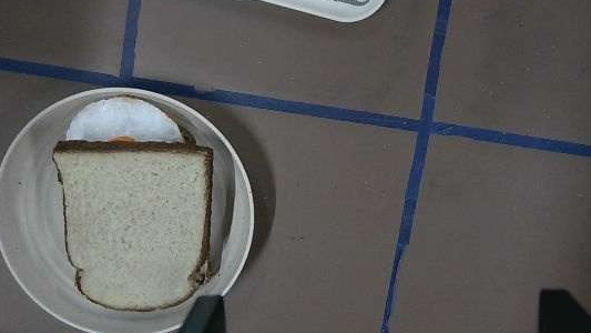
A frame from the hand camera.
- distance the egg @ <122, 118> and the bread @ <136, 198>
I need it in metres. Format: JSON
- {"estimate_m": 0.063}
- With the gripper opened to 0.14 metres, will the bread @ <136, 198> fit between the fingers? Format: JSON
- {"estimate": true}
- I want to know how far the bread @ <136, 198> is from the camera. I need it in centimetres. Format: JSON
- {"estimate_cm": 38.5}
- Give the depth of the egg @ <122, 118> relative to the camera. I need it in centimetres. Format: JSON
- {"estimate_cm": 39.7}
